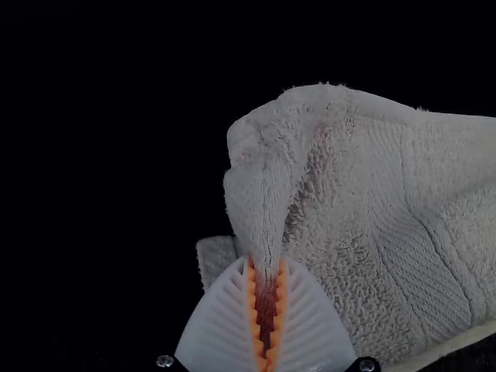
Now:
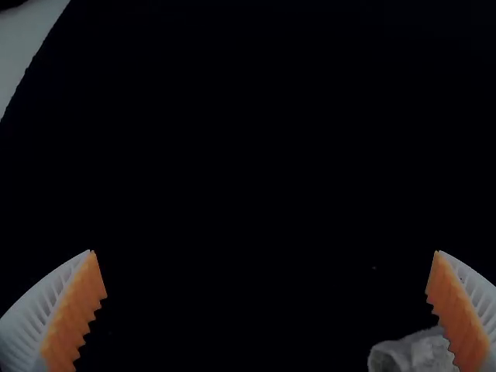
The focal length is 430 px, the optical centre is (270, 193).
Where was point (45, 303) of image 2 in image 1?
on the gripper
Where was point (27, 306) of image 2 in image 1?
on the gripper
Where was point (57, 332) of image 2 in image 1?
on the gripper
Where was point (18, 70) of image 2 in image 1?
out of view
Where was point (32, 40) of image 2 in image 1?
out of view
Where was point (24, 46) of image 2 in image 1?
out of view
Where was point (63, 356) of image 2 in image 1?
on the gripper
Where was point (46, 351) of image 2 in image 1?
on the gripper
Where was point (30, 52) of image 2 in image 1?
out of view
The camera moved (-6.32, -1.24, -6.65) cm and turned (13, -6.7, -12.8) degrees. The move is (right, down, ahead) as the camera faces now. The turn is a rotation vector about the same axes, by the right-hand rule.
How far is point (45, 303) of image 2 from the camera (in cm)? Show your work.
In image 1: it moves with the camera, so can't triangulate
Depth by eye ≈ 9.3 cm
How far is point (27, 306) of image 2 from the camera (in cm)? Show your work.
In image 1: it moves with the camera, so can't triangulate
Depth by eye ≈ 8.9 cm
